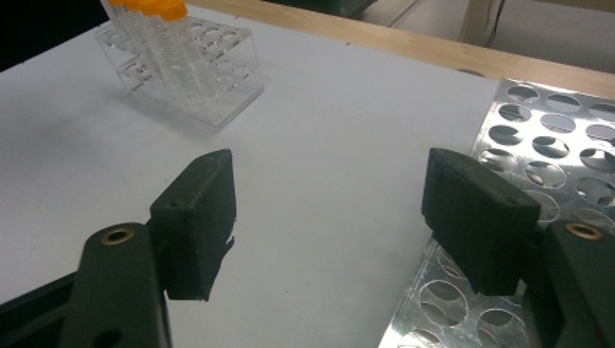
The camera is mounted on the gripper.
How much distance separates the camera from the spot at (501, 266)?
The camera is 7.3 cm from the spot at (501, 266).

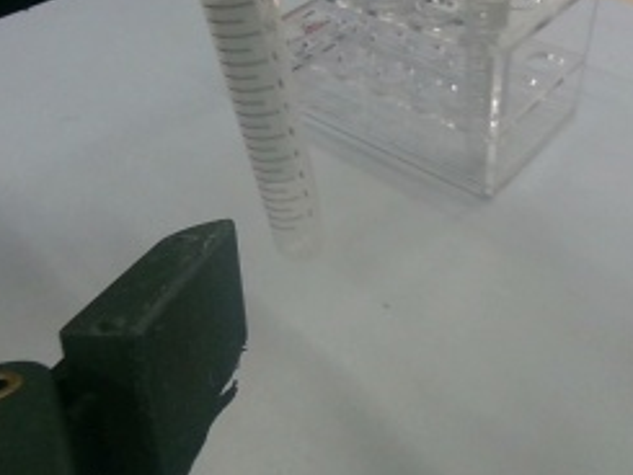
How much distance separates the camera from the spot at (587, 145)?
The camera is 25.5 cm from the spot at (587, 145).

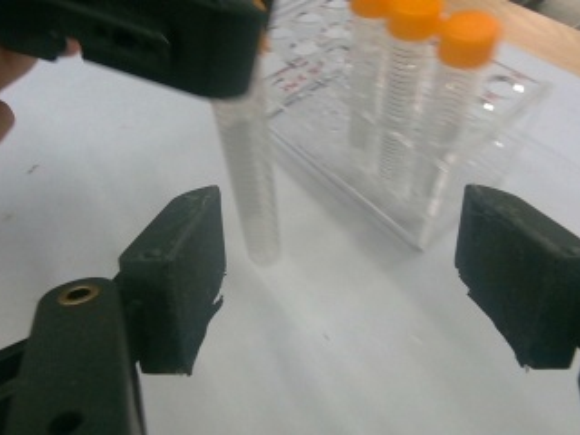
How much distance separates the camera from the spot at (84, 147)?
The camera is 29.1 cm from the spot at (84, 147).

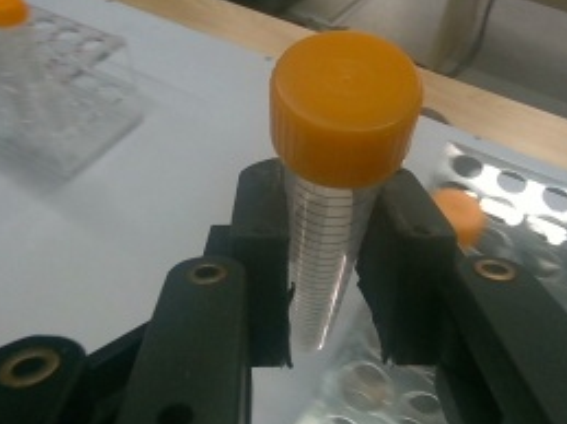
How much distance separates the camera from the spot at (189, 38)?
The camera is 46.4 cm from the spot at (189, 38).

